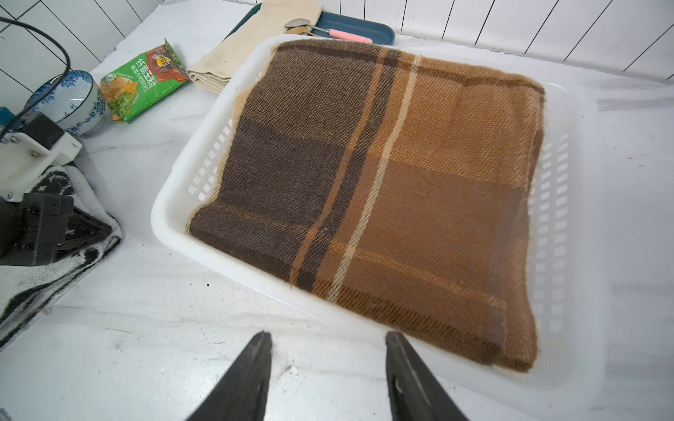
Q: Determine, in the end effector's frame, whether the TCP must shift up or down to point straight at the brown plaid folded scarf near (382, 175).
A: Up
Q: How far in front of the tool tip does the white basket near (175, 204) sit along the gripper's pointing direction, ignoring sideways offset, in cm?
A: Around 14.8 centimeters
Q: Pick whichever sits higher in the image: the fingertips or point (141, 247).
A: Point (141, 247)
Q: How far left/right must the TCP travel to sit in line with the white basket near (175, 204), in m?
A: 0.156 meters left
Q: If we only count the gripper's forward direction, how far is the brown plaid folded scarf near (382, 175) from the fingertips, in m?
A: Around 0.135 meters
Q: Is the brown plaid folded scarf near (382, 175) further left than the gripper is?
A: No
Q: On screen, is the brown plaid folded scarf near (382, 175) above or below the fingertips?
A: Above
